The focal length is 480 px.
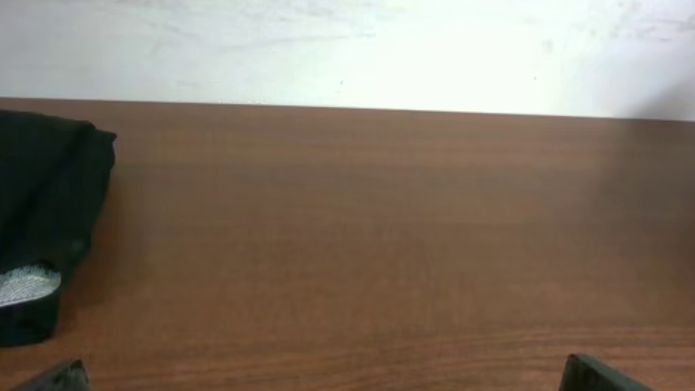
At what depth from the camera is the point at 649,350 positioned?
336 mm

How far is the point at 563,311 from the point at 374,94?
37.0cm

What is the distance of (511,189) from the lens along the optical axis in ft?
1.650

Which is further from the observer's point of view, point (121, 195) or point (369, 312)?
point (121, 195)

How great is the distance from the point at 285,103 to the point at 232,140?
0.120 m

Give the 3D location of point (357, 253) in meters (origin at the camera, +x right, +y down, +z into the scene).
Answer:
(0.007, 0.047, 0.386)

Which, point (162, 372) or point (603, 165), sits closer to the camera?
point (162, 372)

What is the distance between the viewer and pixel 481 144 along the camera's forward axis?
0.585 metres

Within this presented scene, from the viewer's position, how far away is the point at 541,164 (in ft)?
1.828

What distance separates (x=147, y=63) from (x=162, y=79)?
0.024 m

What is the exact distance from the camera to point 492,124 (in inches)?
25.25

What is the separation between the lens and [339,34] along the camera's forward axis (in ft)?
1.915

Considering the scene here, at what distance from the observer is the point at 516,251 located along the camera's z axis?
1.352ft

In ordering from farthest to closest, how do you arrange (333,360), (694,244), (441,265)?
(694,244) > (441,265) > (333,360)

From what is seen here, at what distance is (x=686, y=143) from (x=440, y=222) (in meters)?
0.445

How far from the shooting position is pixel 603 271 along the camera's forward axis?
1.329 ft

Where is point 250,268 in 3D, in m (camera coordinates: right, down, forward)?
(-0.073, 0.054, 0.356)

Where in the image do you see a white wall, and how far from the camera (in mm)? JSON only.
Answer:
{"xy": [328, 18], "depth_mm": 572}
